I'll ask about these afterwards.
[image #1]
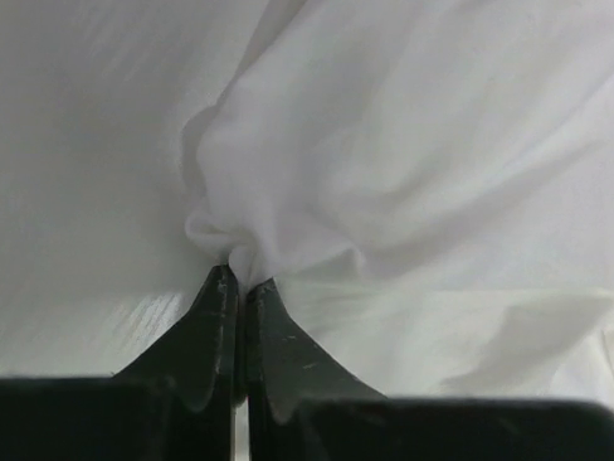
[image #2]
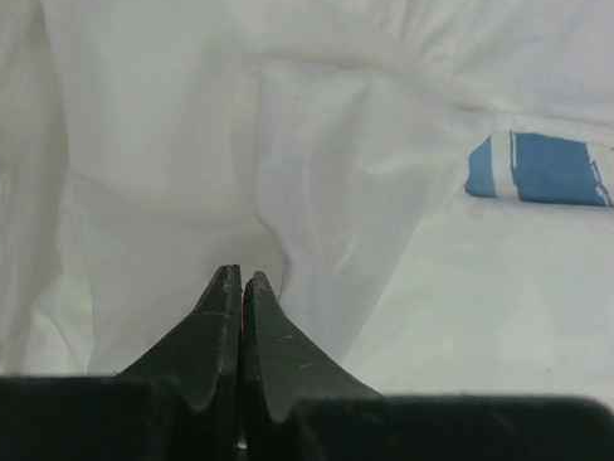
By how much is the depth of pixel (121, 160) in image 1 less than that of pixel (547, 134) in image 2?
0.137 metres
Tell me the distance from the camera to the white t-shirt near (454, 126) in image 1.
0.148 metres
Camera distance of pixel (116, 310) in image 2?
0.223 metres
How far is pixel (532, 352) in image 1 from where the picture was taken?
0.189 metres
